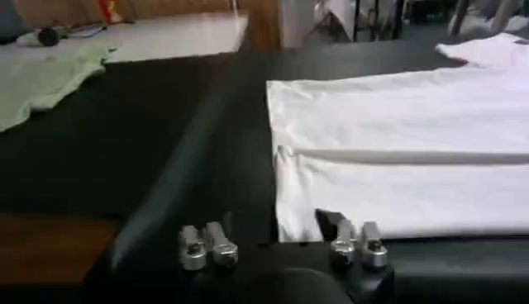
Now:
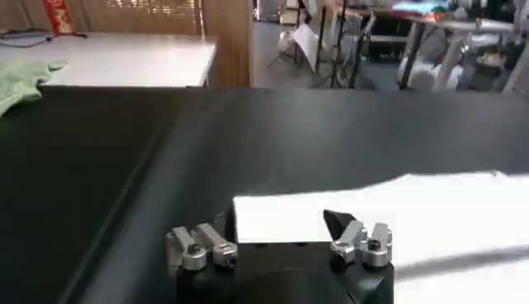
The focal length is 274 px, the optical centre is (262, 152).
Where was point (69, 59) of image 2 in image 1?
[122, 42]
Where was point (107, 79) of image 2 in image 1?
[154, 54]
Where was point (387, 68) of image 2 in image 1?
[434, 29]
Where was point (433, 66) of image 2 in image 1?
[486, 19]
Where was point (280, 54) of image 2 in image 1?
[316, 27]
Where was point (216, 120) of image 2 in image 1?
[247, 76]
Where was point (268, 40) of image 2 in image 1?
[302, 14]
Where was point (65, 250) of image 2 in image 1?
[137, 166]
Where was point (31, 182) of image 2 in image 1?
[108, 127]
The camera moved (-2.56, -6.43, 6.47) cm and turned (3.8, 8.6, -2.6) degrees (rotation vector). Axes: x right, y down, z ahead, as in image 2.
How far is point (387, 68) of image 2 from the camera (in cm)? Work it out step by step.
Match in image 1: (434, 29)
Lens distortion: small
Corrected for the turn = (434, 29) rotated by (-3.8, -8.6, 2.6) degrees = (382, 65)
Disparity in x = 382 − 387 = -5 px, too small to triangulate
Estimated depth ≈ 346.2 cm
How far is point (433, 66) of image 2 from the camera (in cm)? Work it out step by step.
Match in image 1: (486, 19)
Lens distortion: small
Corrected for the turn = (486, 19) rotated by (-3.8, -8.6, 2.6) degrees = (424, 61)
Disparity in x = 424 − 433 = -9 px, too small to triangulate
Estimated depth ≈ 262.5 cm
